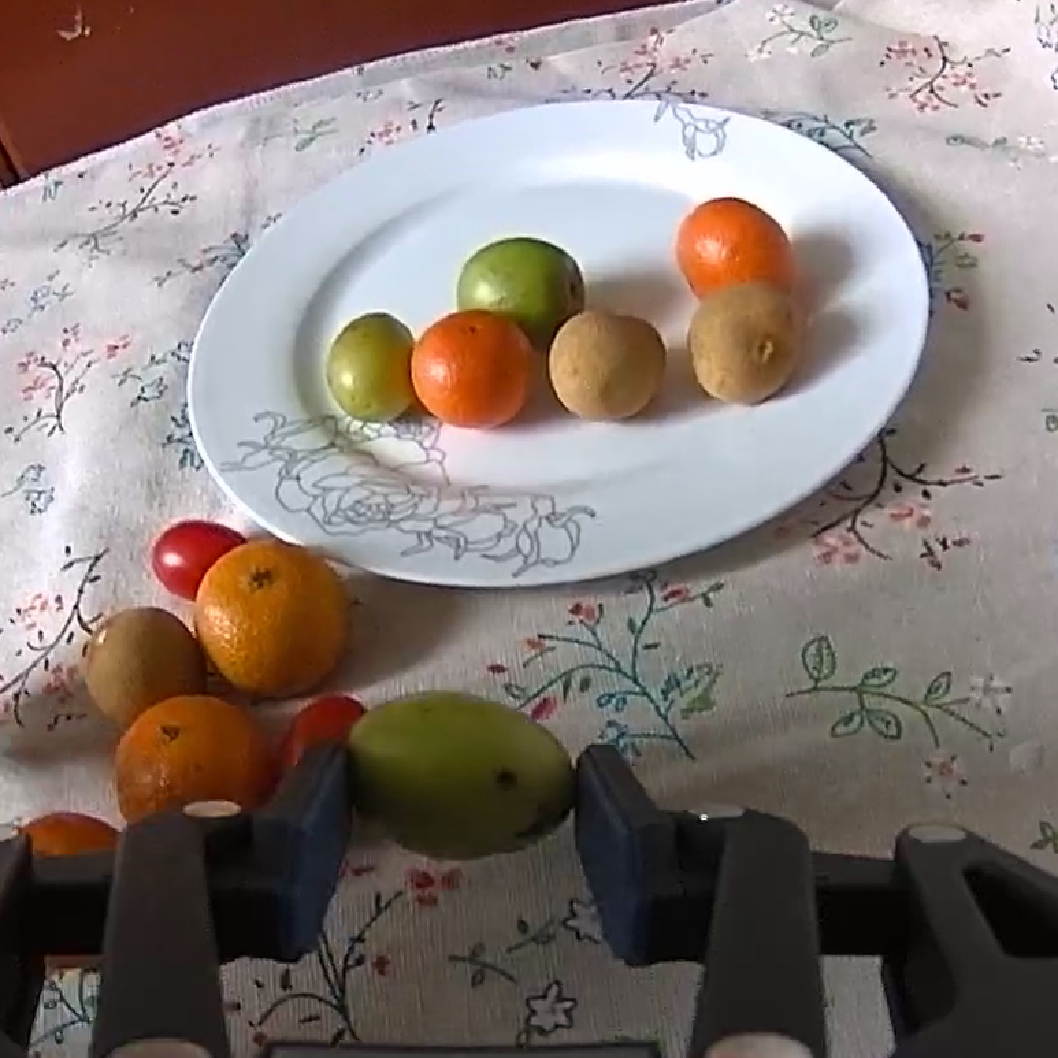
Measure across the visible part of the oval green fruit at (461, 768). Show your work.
Real size: about 2.4 cm
Endpoints: (461, 693), (461, 858)
Apparent size = 858 - 693 = 165 px
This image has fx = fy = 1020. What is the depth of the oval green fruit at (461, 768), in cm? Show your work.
Distance from the camera = focal length * real size / apparent size = 1020 * 2.4 / 165 = 14.8 cm
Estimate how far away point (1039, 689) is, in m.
0.177
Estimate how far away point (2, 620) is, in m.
0.257
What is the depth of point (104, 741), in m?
0.222
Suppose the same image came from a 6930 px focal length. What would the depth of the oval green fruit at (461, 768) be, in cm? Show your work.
Distance from the camera = focal length * real size / apparent size = 6930 * 2.4 / 165 = 100.8 cm
